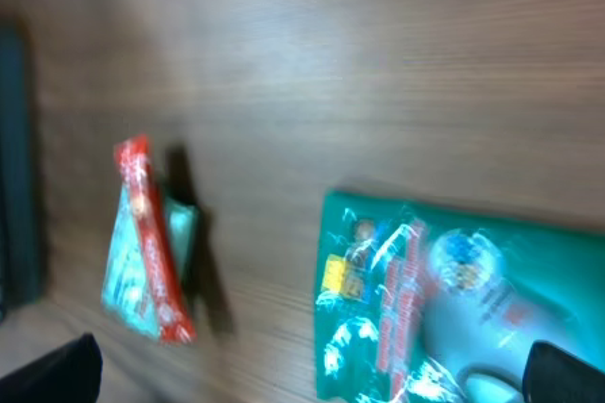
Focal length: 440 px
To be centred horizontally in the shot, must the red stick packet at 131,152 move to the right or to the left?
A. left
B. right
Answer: B. right
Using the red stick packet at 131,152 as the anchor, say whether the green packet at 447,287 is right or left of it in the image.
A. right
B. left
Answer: A. right
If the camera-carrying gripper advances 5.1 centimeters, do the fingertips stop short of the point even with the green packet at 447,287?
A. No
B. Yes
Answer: B. Yes
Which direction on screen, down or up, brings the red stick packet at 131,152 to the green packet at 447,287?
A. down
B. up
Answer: A. down
